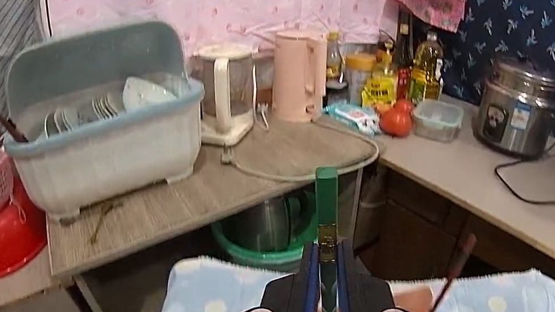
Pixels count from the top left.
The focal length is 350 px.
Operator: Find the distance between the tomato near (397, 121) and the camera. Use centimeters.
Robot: Approximately 97.9 centimeters.
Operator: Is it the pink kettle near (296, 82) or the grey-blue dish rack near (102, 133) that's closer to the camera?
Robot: The grey-blue dish rack.
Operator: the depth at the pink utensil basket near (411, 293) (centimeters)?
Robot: Somewhere near 36.6 centimeters.
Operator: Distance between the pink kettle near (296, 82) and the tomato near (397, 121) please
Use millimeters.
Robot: That's roughly 309 millimeters.
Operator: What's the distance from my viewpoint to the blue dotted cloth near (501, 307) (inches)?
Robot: 18.7 inches from the camera.
